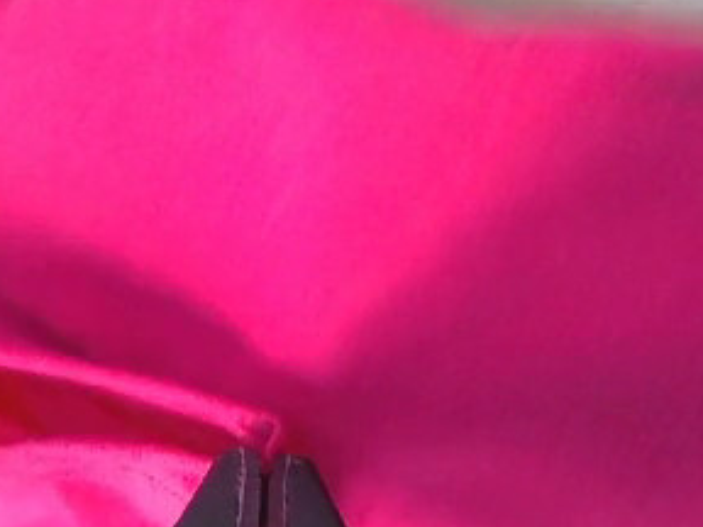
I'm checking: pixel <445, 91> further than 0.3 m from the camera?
no

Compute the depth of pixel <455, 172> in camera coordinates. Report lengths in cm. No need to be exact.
12 cm

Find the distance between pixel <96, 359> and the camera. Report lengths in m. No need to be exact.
0.18 m

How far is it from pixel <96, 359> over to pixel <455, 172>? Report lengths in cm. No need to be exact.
9 cm

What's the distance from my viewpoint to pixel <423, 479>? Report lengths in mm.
140 mm

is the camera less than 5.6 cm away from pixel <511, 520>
no

